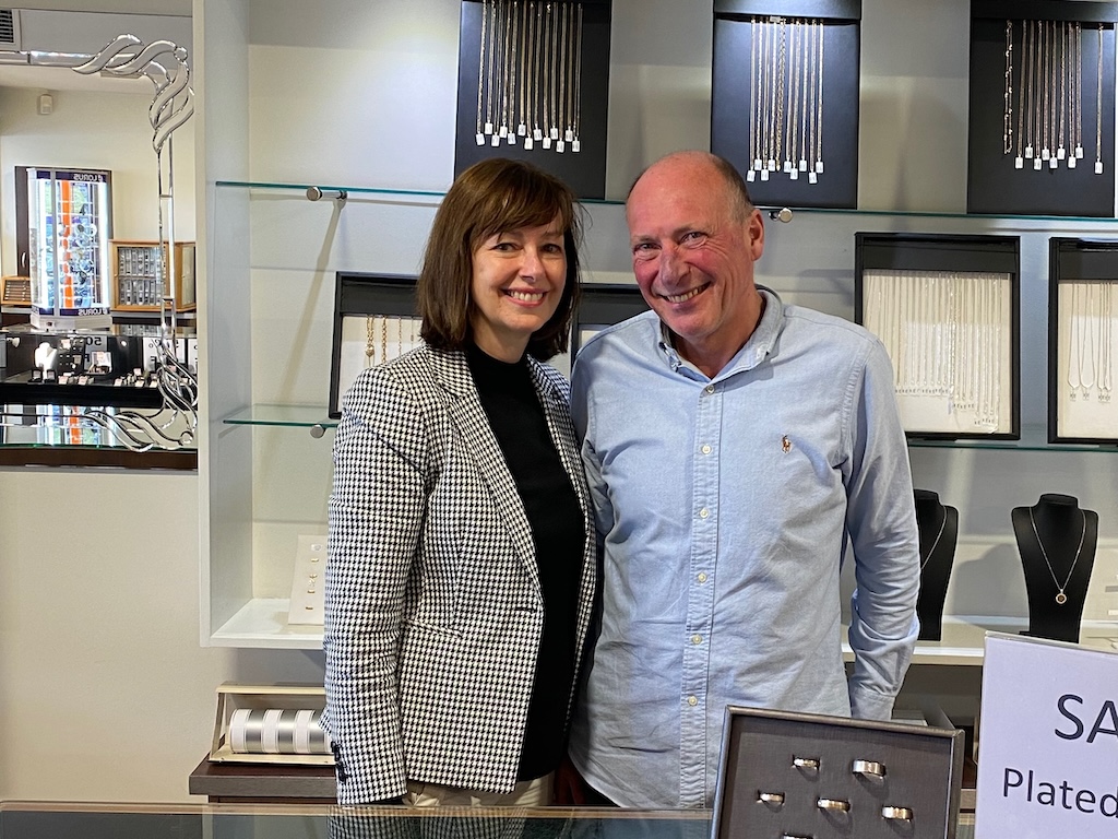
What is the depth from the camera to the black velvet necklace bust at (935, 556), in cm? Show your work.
Opposite edges: (935, 492), (939, 641)
True size across the view ~ 30.6 cm
Apparent size = sqrt((939 - 935)**2 + (641 - 492)**2) = 149 px
Focal length ~ 1090 px
Distance = focal length * true size / apparent size = 1090 * 30.6 / 149 = 223.9 cm
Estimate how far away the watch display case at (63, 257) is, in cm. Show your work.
Opposite edges: (63, 169), (63, 327)
True size across the view ~ 35.8 cm
Apparent size = 327 - 169 = 158 px
Distance = focal length * true size / apparent size = 1090 * 35.8 / 158 = 247.0 cm
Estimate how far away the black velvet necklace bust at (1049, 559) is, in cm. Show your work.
Opposite edges: (1057, 493), (1047, 639)
True size across the view ~ 29.8 cm
Apparent size = sqrt((1057 - 1047)**2 + (639 - 493)**2) = 146 px
Distance = focal length * true size / apparent size = 1090 * 29.8 / 146 = 222.5 cm
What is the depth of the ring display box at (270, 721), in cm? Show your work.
Opposite edges: (209, 754), (333, 759)
True size across the view ~ 26.2 cm
Apparent size = sqrt((333 - 209)**2 + (759 - 754)**2) = 124 px
Distance = focal length * true size / apparent size = 1090 * 26.2 / 124 = 230.3 cm
